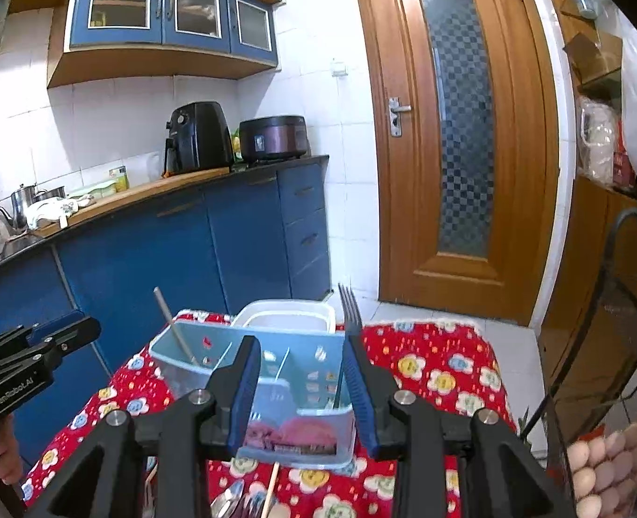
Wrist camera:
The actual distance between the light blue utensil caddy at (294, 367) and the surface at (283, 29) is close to 1638 millimetres.
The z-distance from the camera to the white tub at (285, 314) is 404 millimetres.
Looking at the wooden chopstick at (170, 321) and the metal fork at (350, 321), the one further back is the wooden chopstick.
